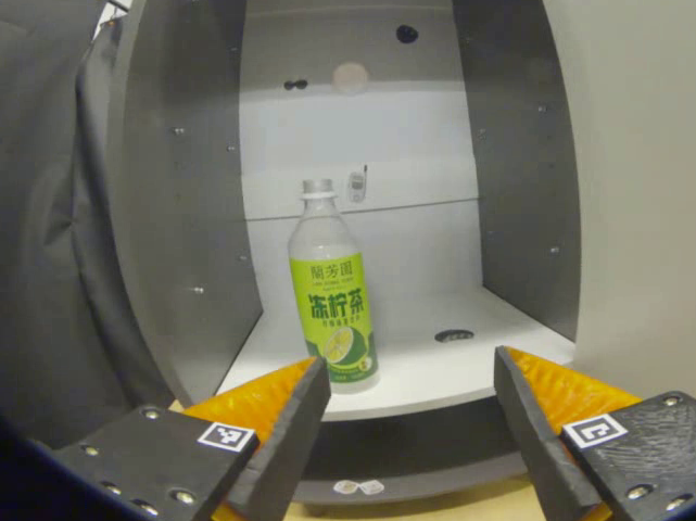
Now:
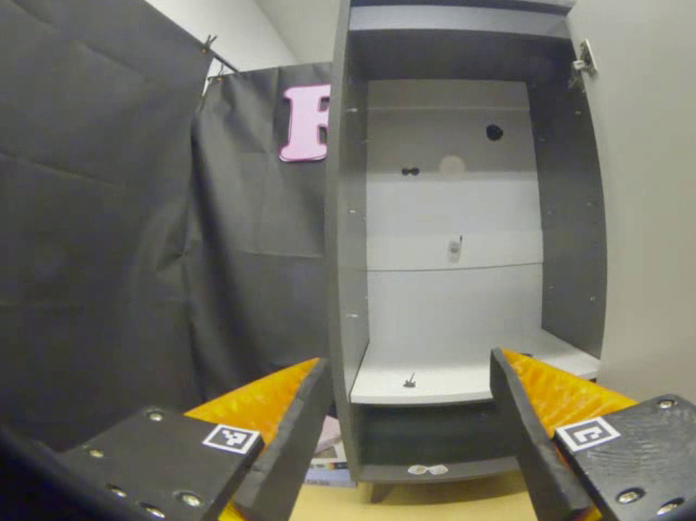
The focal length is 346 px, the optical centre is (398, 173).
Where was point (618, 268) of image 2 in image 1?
[599, 202]
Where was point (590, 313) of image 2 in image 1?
[552, 270]
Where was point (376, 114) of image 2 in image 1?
[254, 21]
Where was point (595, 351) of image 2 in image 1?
[564, 326]
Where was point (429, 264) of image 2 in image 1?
[325, 206]
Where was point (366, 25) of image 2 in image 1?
out of view
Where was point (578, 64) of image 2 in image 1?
out of view
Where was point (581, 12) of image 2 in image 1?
out of view
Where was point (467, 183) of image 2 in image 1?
[368, 98]
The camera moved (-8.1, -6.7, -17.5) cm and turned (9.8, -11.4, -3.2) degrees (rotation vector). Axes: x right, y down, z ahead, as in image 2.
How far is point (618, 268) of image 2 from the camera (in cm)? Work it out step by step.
Match in image 1: (599, 202)
Lens distortion: too large to triangulate
Depth by eye ≈ 39.2 cm
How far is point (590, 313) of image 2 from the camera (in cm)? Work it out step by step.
Match in image 1: (552, 270)
Lens distortion: too large to triangulate
Depth by eye ≈ 45.8 cm
